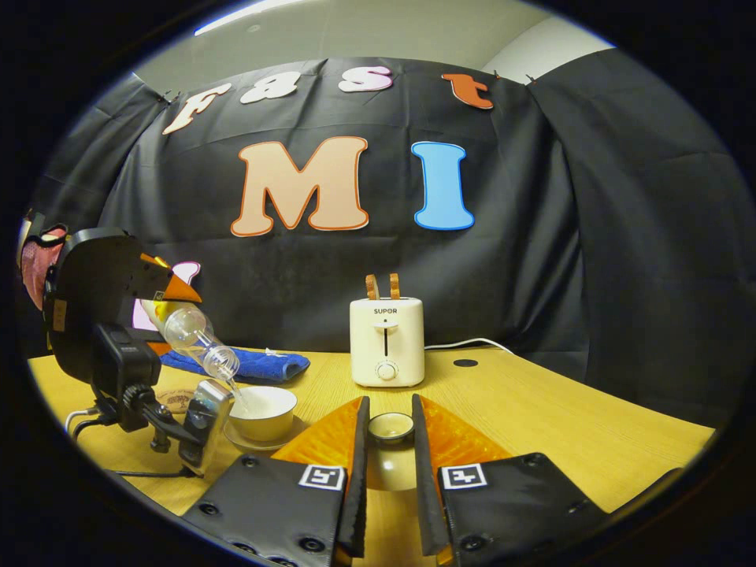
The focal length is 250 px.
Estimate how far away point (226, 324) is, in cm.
63.5
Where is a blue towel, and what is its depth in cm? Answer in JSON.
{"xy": [264, 368], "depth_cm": 39.7}
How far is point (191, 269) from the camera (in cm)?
60.3
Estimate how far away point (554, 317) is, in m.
0.596
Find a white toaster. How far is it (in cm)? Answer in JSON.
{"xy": [387, 320], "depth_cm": 40.9}
